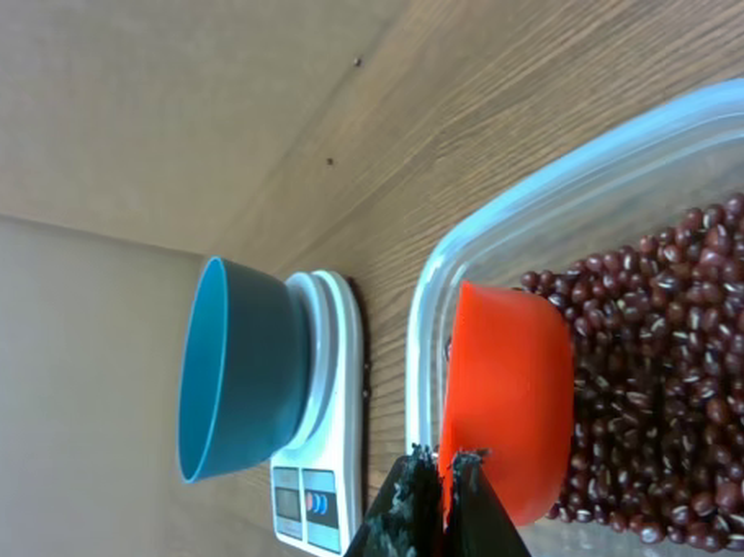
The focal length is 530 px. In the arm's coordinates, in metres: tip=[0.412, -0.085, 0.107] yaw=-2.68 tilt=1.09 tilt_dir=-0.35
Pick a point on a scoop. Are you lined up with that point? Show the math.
Scoop: pixel (509, 394)
Where the gripper would land if lowered straight down: (714, 470)
Gap right in the picture ≈ -0.007 m
Gap up in the picture ≈ 0.018 m
Picture right, in the arm's axes = (cos(yaw), sin(yaw)) = (cos(-2.68), sin(-2.68)) = (-0.895, -0.445)
Picture up, in the arm's axes = (-sin(yaw), cos(yaw)) = (0.445, -0.895)
Move = gap right × picture right + gap up × picture up = -0.007 × (-0.895, -0.445) + 0.018 × (0.445, -0.895) = (0.014, -0.013) m
New position = tip + move = (0.412, -0.085) + (0.014, -0.013) = (0.426, -0.098) m
Length of the move = √(0.014² + (-0.013)²) = 0.019 m
Lined up (within 0.02 m)? 0.019 < 0.02, so yes
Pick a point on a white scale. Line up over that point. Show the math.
White scale: pixel (316, 466)
Where the gripper would land if lowered straight down: (714, 470)
Gap right in the picture ≈ -0.309 m
Gap up in the picture ≈ -0.011 m
Picture right, in the arm's axes = (cos(yaw), sin(yaw)) = (cos(-2.68), sin(-2.68)) = (-0.895, -0.445)
Picture up, in the arm's axes = (-sin(yaw), cos(yaw)) = (0.445, -0.895)
Move = gap right × picture right + gap up × picture up = -0.309 × (-0.895, -0.445) + (-0.011) × (0.445, -0.895) = (0.272, 0.147) m
New position = tip + move = (0.412, -0.085) + (0.272, 0.147) = (0.684, 0.062) m
Length of the move = √(0.272² + 0.147²) = 0.309 m
Lined up before the move (within 0.02 m)? 0.309 ≥ 0.02, so no
